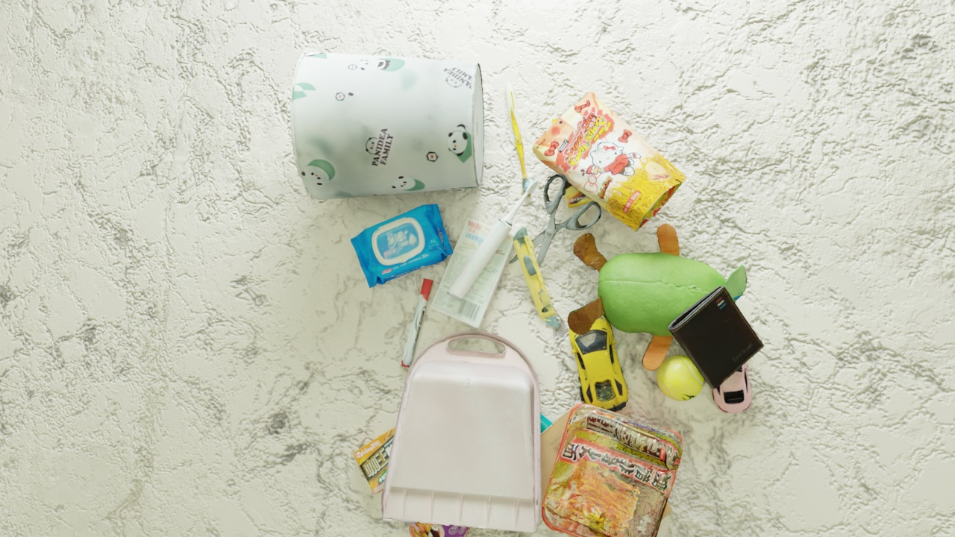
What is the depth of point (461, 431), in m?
0.941
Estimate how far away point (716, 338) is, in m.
0.940
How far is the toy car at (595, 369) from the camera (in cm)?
102.6
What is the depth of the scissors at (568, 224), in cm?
103.4
